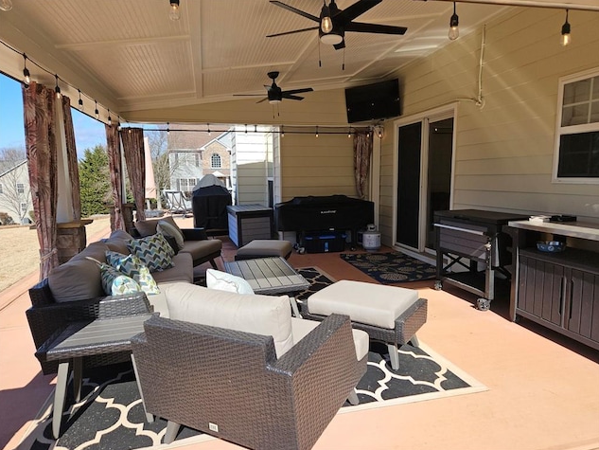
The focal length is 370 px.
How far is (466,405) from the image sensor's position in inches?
88.8

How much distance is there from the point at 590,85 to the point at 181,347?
4.04 meters

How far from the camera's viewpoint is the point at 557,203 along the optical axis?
3.69 meters

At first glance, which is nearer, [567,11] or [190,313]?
[190,313]

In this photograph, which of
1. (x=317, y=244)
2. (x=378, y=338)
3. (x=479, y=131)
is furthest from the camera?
(x=317, y=244)

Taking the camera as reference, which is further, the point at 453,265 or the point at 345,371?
the point at 453,265

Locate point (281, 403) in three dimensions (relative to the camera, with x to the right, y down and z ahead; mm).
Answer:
(-76, 752, 1572)

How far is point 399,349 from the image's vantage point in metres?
3.01

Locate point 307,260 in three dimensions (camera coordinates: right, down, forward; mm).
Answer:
(130, 601, 6382)

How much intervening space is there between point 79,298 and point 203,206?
6209 mm

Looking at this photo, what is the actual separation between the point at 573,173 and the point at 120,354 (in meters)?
4.14

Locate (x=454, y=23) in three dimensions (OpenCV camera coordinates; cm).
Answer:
(126, -164, 303)

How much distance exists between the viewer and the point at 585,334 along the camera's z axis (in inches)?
110

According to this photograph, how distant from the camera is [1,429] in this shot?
208 cm

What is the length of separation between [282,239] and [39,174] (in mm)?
4545

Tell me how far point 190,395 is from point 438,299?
3.16m

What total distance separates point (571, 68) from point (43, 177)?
5199mm

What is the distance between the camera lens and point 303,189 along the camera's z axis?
7.68 metres

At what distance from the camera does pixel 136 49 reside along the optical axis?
3.93 metres

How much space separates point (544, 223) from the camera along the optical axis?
322 cm

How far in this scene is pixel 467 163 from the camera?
497cm

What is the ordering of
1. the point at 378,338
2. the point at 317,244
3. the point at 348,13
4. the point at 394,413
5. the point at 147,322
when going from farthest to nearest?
the point at 317,244
the point at 348,13
the point at 378,338
the point at 394,413
the point at 147,322

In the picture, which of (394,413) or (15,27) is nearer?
(394,413)
